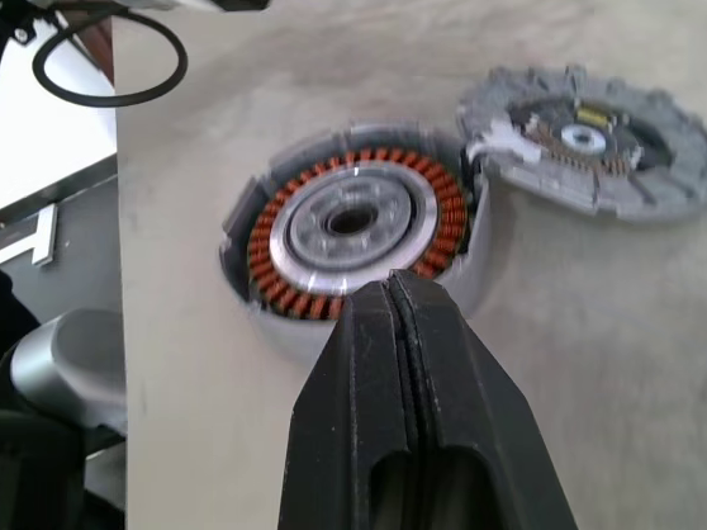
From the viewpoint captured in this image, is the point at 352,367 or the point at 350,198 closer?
the point at 352,367

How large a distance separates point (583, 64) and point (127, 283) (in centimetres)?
19.6

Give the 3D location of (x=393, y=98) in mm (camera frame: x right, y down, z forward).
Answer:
(18, -74, 220)

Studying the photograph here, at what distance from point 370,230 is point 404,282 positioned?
0.058 meters

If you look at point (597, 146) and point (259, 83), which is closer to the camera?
point (597, 146)

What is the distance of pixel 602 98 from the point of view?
173mm

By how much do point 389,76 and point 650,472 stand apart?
0.186 m

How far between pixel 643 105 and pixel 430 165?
78 millimetres

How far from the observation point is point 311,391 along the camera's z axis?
0.219 feet

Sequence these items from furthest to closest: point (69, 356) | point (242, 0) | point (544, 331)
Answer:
point (69, 356) → point (242, 0) → point (544, 331)

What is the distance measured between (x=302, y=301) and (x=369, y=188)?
0.042 meters

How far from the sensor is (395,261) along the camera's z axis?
0.134 meters

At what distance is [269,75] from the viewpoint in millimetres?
257

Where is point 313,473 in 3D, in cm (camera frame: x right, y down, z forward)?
(-0.4, 2.3, 5.6)

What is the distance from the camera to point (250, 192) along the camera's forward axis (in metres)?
0.165

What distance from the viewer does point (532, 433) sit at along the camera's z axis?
0.203 feet

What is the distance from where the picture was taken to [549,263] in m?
0.150

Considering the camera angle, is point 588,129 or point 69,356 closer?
point 588,129

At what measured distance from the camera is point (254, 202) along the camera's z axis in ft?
0.541

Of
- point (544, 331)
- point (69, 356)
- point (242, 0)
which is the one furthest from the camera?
point (69, 356)

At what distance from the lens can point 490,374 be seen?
6.7 centimetres

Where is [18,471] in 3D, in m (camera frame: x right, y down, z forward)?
(-0.169, 0.104, 0.248)

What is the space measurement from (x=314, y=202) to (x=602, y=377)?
0.307ft
